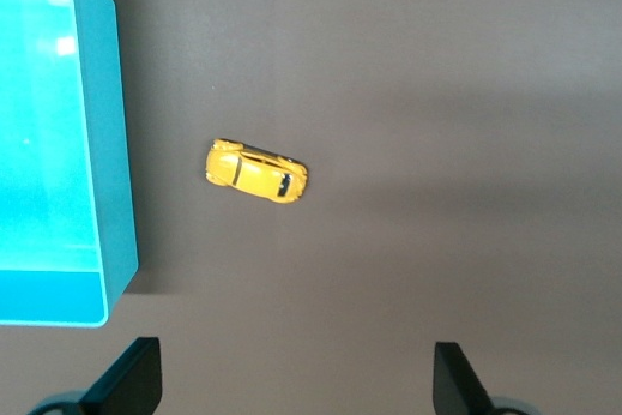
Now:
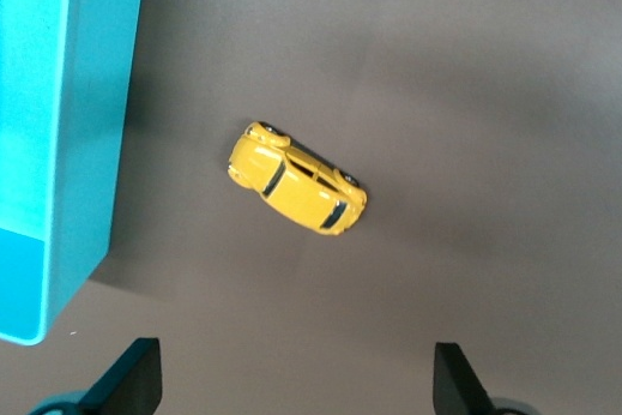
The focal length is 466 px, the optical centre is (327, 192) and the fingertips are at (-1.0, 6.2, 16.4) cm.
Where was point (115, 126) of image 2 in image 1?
[125, 175]
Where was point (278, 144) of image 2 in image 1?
[234, 148]
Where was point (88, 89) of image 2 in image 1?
[104, 157]
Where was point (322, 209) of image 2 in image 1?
[275, 182]
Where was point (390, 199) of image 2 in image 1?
[325, 169]
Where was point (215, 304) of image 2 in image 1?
[224, 284]
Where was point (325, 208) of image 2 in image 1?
[276, 181]
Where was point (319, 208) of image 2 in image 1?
[272, 183]
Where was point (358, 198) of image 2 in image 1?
[299, 170]
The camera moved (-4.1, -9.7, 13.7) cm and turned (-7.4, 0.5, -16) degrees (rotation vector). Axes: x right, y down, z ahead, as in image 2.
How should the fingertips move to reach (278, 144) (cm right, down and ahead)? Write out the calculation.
Match in image 1: (234, 148)
Lens distortion: small
Corrected for the turn = (234, 148) rotated by (7.4, -0.5, 16) degrees = (252, 61)
Parallax in y = 61 - 144 = -83 px
Pixels from centre = 61 - 192 = -131 px
Depth = (focal length * move down - pixels from centre * move ahead) / parallax = (466 * (-9.7) - (-131) * 13.7) / (-83) = (-4520.2 - (-1794.7)) / (-83) = -2725.5 / (-83) = 32.8 cm
Right of the camera = (x - centre x) * depth / focal length = (278 - 327) * 32.8 / 466 = -3.4 cm
Down from the camera = (y - centre y) * depth / focal length = (144 - 192) * 32.8 / 466 = -3.4 cm
From the fingertips = (right, down, depth) - fingertips = (-3.4, -3.4, 32.8) - (-1.0, 6.2, 16.4) = (-2.4, -9.6, 16.4) cm
If I closed now, would that point be between the fingertips? no
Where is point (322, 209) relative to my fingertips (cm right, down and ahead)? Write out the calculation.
Match in image 1: (275, 182)
Lens distortion: small
Corrected for the turn = (275, 182) rotated by (7.4, -0.5, 16) degrees = (283, 107)
Parallax in y = 107 - 209 = -102 px
Pixels from centre = 107 - 192 = -85 px
Depth = (focal length * move down - pixels from centre * move ahead) / parallax = (466 * (-9.7) - (-85) * 13.7) / (-102) = (-4520.2 - (-1164.5)) / (-102) = -3355.7 / (-102) = 32.9 cm
Right of the camera = (x - centre x) * depth / focal length = (322 - 327) * 32.9 / 466 = -0.4 cm
Down from the camera = (y - centre y) * depth / focal length = (209 - 192) * 32.9 / 466 = 1.2 cm
From the fingertips = (right, down, depth) - fingertips = (-0.4, 1.2, 32.9) - (-1.0, 6.2, 16.4) = (0.6, -5.0, 16.5) cm
If I closed now, would that point be between the fingertips? no
